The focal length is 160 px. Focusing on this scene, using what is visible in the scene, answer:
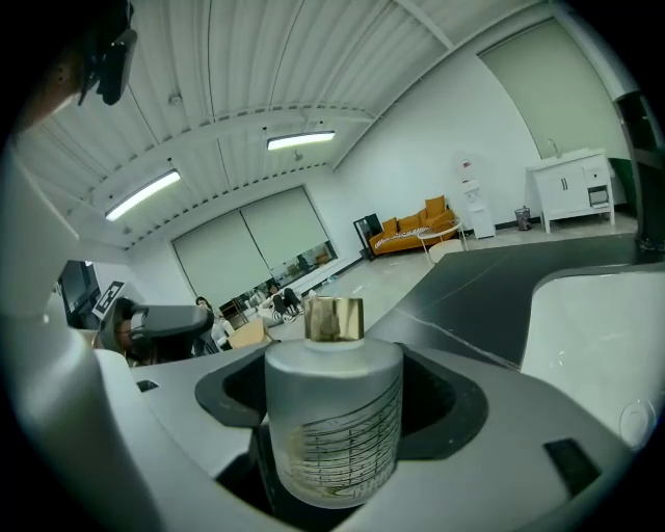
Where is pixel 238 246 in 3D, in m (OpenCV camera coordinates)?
(-2.211, -0.479, 3.211)

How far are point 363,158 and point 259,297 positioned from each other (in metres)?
4.054

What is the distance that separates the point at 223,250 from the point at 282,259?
135.8 cm

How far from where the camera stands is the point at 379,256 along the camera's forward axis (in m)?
3.862

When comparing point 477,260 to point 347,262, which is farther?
point 347,262

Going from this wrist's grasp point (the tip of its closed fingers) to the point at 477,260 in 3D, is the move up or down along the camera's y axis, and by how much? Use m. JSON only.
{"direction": "up", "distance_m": 0.068}

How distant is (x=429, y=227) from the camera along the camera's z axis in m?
2.322

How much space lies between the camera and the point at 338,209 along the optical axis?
13.627 feet

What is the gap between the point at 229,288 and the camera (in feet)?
10.153

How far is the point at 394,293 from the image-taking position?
71.98 inches

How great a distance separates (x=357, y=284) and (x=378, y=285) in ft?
1.787

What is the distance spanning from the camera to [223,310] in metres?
2.992

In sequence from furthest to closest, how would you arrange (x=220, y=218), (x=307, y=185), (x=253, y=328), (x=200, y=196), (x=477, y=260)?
(x=307, y=185) > (x=220, y=218) > (x=200, y=196) > (x=253, y=328) > (x=477, y=260)

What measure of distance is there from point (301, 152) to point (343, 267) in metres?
2.962

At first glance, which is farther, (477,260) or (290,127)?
(290,127)

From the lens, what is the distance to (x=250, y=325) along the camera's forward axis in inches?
64.29

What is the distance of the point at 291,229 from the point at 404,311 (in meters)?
3.876

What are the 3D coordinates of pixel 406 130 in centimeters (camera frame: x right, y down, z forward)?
(127.1, -247.1, 213.7)

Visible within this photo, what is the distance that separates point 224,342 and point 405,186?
3.657m

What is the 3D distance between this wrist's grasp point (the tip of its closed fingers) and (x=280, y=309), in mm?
2734

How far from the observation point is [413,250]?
3.026 meters

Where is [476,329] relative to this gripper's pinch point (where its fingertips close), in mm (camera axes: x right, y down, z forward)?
(165, 17, 28)

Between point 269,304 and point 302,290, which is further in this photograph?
point 302,290

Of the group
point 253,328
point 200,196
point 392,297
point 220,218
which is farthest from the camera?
point 220,218

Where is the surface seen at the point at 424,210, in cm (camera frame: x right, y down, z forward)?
(165.2, -107.5, 261.1)

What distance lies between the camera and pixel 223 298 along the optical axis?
9.932 ft

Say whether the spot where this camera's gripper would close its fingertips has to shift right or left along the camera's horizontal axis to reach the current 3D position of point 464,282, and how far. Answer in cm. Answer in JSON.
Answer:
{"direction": "right", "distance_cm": 21.9}
